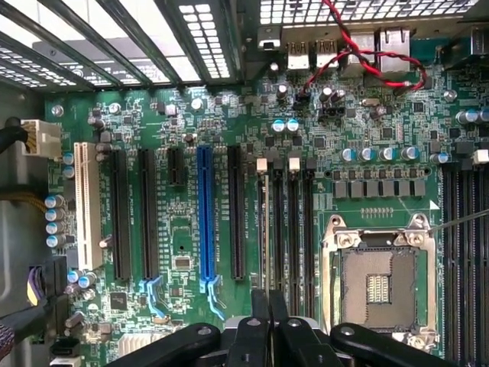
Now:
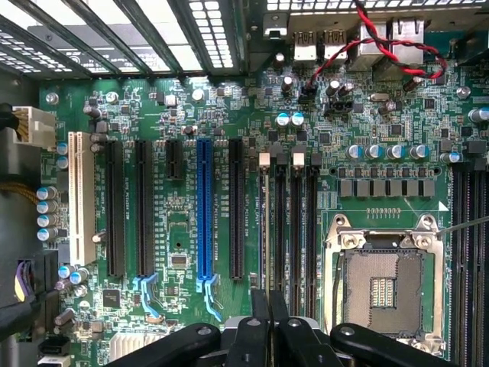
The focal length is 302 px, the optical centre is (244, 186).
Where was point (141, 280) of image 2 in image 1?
[147, 282]
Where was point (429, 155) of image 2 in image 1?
[419, 156]
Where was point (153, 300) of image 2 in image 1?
[158, 302]
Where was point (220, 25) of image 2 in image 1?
[216, 42]
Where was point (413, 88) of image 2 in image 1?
[403, 92]
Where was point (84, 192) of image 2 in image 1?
[90, 199]
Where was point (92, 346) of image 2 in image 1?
[101, 347]
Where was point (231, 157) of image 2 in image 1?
[229, 163]
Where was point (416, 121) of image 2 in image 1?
[406, 124]
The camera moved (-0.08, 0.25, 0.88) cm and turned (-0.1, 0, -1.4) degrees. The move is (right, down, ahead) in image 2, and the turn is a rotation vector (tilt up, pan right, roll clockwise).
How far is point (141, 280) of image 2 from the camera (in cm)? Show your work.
Match in image 1: (147, 282)
Lens distortion: small
Corrected for the turn = (147, 282) rotated by (0.1, 0, 1.4) degrees = (145, 279)
Parallax in x = 145 - 141 = 4 px, too small to triangulate
Estimated depth: about 19.2 cm
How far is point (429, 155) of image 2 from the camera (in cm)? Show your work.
Match in image 1: (419, 156)
Lens distortion: small
Corrected for the turn = (419, 156) rotated by (0.1, 0, 1.4) degrees = (420, 160)
Parallax in x = 420 - 429 = -9 px, too small to triangulate
Estimated depth: about 19.1 cm
